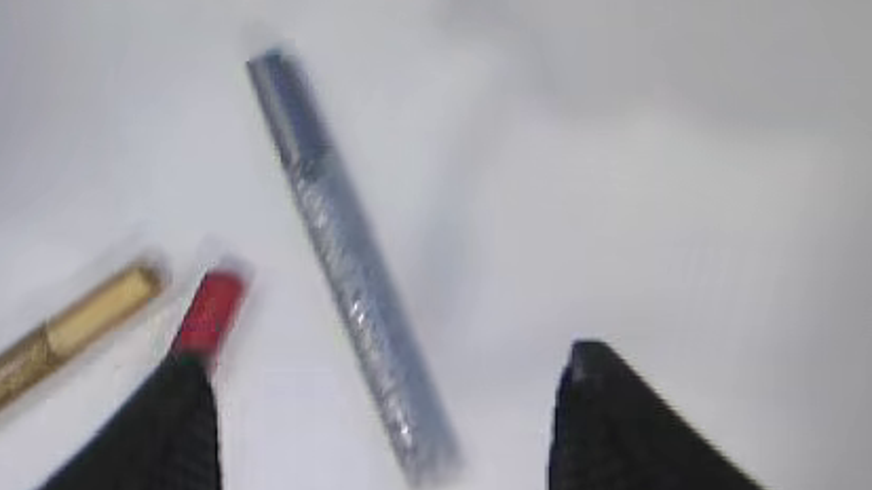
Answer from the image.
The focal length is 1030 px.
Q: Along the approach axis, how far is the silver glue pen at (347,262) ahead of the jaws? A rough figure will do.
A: 15 cm
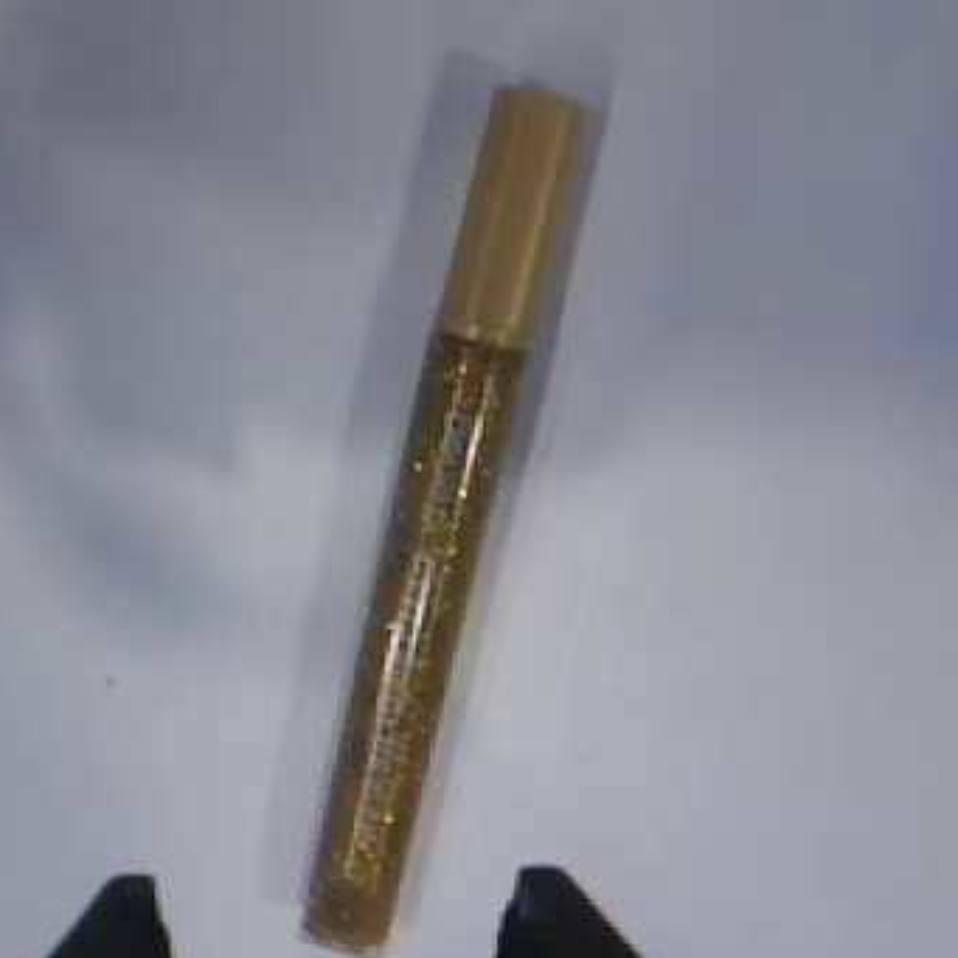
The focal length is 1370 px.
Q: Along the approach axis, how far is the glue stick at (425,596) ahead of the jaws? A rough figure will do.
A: 8 cm
